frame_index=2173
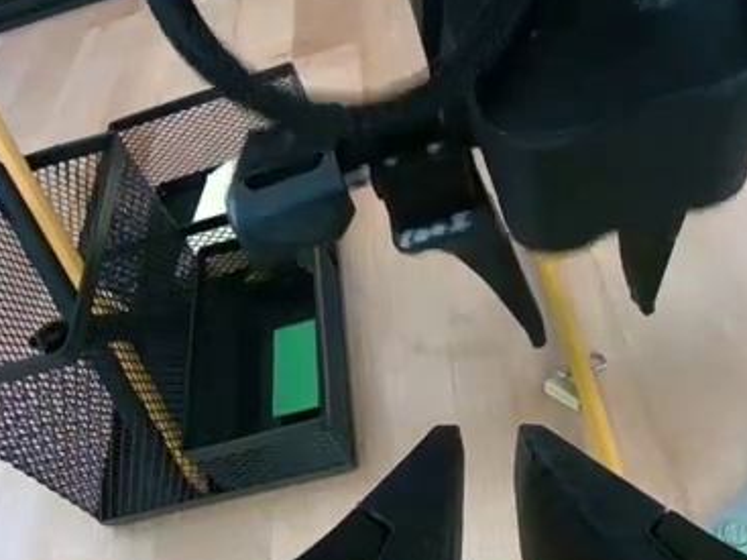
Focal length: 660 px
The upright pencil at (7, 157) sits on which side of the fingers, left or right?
left
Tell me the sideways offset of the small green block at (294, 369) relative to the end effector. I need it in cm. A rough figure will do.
left: 6 cm
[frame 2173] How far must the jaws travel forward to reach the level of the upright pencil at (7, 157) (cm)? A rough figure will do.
about 14 cm
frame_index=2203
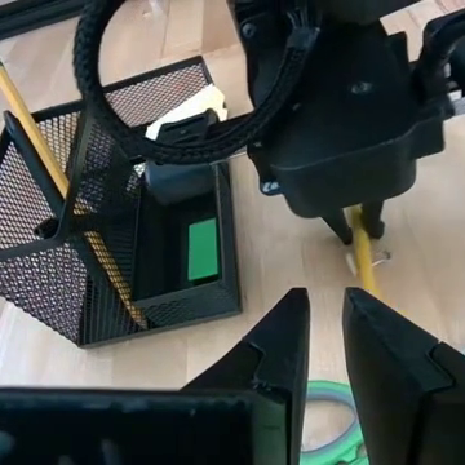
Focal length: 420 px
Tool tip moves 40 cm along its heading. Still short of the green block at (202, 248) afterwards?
no
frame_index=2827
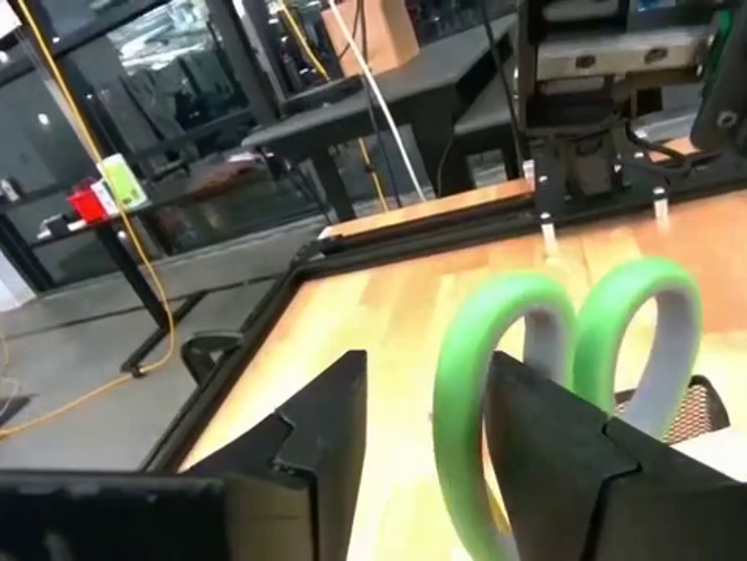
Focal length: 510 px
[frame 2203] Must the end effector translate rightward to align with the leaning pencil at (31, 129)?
no
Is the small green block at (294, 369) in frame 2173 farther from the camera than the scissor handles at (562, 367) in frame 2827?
yes
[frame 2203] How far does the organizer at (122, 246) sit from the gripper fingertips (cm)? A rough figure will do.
about 15 cm
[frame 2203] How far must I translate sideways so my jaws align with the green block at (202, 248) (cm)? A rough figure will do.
left: 6 cm
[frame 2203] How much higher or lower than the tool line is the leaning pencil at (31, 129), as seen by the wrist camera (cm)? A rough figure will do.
up: 3 cm
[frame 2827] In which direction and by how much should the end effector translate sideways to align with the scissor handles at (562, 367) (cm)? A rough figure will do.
right: 3 cm
